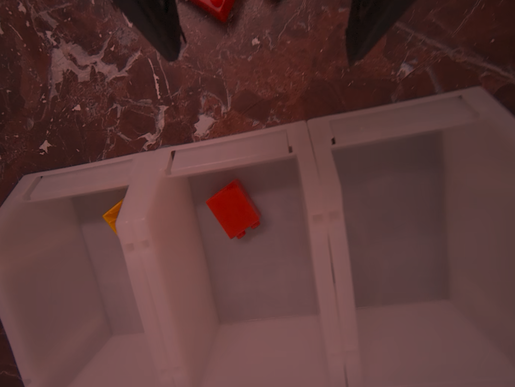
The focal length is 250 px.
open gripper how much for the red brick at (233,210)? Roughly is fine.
It's about 3 cm across.
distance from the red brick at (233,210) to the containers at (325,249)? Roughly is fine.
The distance is about 9 cm.
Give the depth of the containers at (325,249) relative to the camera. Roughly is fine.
I'd estimate 15 cm.
